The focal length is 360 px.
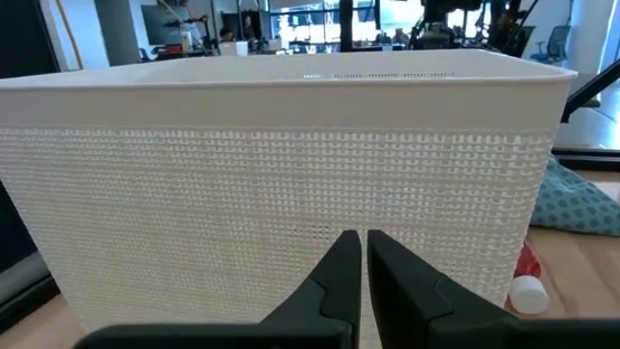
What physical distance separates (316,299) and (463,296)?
0.027m

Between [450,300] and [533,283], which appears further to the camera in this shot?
[533,283]

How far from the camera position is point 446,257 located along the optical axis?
0.192 meters

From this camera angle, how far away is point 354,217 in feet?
0.637

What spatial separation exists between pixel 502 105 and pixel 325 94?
0.258 feet

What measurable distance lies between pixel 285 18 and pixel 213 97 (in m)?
5.128

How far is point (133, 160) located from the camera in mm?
213

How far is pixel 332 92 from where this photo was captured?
0.168 meters

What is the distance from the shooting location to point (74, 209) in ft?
0.801

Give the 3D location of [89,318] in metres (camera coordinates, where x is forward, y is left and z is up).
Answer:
(0.302, 0.181, -0.118)

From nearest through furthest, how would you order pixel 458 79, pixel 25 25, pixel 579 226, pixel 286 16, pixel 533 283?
1. pixel 458 79
2. pixel 533 283
3. pixel 579 226
4. pixel 25 25
5. pixel 286 16

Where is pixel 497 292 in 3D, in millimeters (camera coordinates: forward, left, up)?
(196, -105, -66)

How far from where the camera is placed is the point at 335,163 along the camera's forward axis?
0.184 m

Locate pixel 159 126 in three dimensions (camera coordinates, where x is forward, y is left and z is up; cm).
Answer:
(19.9, 8.1, 2.6)

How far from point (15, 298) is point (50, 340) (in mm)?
76

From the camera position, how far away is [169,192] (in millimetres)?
217

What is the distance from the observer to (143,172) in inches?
8.49

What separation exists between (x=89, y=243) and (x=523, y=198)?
0.894ft

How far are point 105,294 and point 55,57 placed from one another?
2.363m

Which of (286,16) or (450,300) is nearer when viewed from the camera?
(450,300)

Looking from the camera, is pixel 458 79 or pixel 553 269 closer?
pixel 458 79

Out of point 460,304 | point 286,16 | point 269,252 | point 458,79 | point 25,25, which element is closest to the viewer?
point 460,304

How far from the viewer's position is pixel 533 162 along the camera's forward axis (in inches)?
6.45
